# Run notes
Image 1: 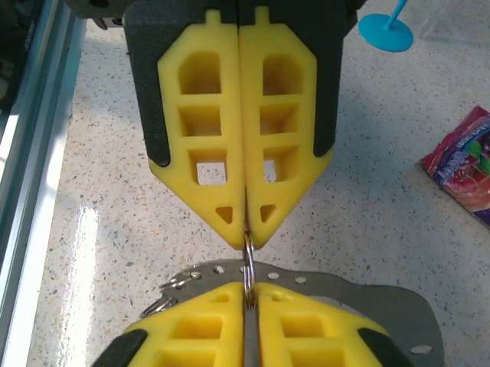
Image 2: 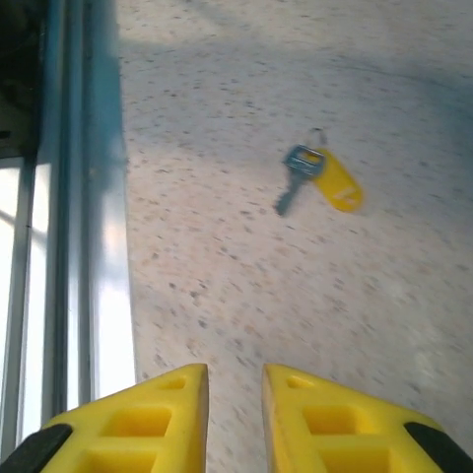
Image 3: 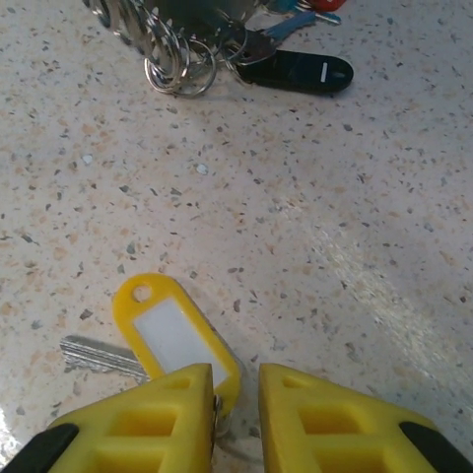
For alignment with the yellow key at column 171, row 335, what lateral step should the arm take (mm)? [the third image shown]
Left: 19 mm.
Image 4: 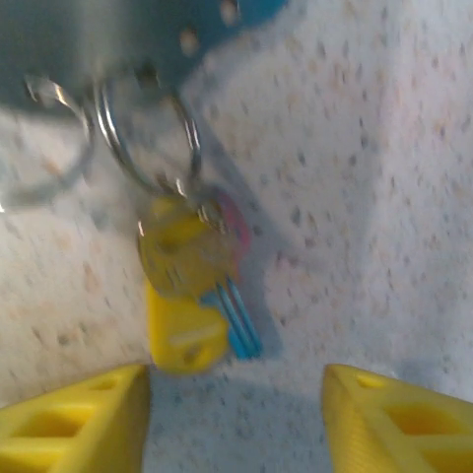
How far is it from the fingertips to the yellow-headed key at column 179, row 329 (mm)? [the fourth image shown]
19 mm.
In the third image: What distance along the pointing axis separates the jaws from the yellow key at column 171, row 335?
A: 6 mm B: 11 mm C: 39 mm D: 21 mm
D
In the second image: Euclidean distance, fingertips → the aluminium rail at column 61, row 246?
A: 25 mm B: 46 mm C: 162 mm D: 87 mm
C
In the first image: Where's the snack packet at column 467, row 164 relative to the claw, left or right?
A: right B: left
A
